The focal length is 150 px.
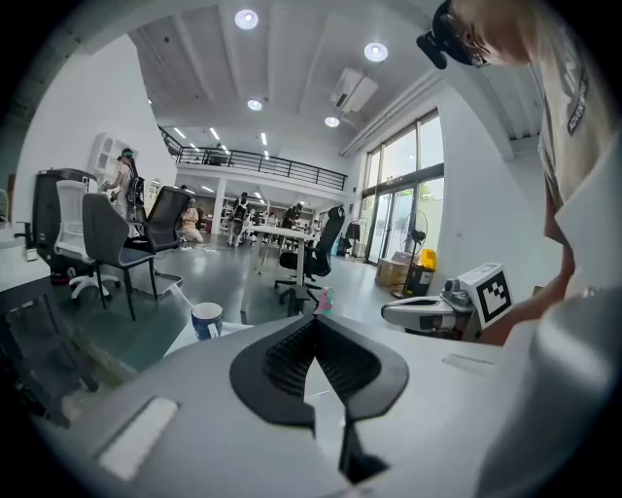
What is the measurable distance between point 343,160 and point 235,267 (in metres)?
6.15

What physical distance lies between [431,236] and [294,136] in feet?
19.83

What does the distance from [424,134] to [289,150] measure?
15.648 ft

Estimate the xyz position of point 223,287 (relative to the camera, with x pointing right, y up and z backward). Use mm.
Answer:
(-1001, -449, -1454)

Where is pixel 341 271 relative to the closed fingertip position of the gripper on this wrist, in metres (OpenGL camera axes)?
(0.611, -0.485, -3.022)

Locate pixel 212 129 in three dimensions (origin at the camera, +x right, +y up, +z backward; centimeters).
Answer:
(-458.6, 535.0, -482.9)

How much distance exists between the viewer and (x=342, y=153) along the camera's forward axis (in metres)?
5.63

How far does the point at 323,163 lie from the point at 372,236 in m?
3.73

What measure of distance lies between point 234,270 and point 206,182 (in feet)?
17.55

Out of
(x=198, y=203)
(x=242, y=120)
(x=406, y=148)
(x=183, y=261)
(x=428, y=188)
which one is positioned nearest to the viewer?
(x=183, y=261)

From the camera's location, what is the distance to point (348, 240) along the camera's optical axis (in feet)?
17.42

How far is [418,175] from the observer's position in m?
2.79

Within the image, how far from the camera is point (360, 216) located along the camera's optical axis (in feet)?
17.35

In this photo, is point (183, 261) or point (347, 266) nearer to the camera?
point (183, 261)

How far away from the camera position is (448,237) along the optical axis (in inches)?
76.23

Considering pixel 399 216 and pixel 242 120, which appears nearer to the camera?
pixel 399 216

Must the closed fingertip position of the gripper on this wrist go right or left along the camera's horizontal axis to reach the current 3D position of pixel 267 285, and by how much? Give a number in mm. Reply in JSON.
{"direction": "left", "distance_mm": 577}

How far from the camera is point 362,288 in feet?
7.53

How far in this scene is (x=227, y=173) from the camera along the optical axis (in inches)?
182.65

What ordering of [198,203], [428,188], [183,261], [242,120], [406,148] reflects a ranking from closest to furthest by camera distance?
1. [183,261]
2. [428,188]
3. [406,148]
4. [242,120]
5. [198,203]

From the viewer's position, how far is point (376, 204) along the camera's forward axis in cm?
437.1

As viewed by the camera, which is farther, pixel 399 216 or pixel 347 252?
pixel 347 252

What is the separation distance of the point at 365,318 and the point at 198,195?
26.297 ft

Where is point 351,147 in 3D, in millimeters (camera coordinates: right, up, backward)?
(1513, 3962, -5078)

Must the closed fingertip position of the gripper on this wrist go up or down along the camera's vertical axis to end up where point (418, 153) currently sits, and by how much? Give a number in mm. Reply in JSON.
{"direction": "up", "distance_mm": 2365}

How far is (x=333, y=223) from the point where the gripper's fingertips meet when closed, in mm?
1574

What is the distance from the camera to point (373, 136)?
4.14 meters
